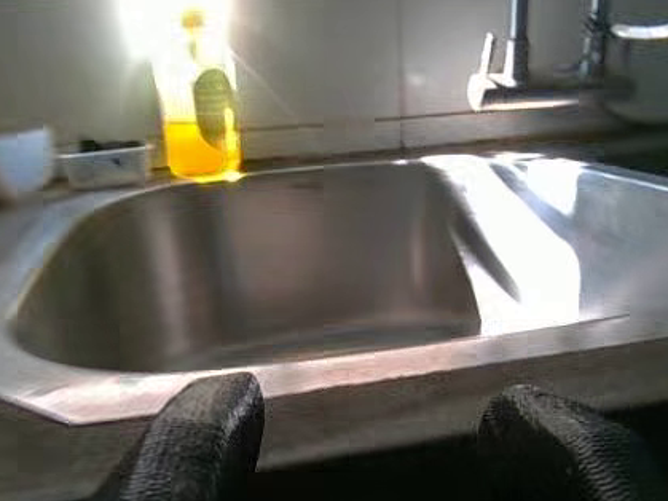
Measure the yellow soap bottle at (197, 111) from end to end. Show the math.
Actual size ≈ 14.6 cm
Edges: (188, 10), (204, 178)
Size in the image = √((204 - 188)² + (178 - 10)²) = 169 px
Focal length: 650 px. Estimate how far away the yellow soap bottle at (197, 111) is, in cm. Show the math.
Distance from the camera = focal length × actual size / size in the image = 650 × 14.6 / 169 = 56.2 cm
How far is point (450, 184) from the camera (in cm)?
65.1
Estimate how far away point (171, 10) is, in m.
0.583
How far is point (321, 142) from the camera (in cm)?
69.3
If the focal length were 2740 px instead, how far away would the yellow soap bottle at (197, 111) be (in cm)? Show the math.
Distance from the camera = focal length × actual size / size in the image = 2740 × 14.6 / 169 = 236.7 cm
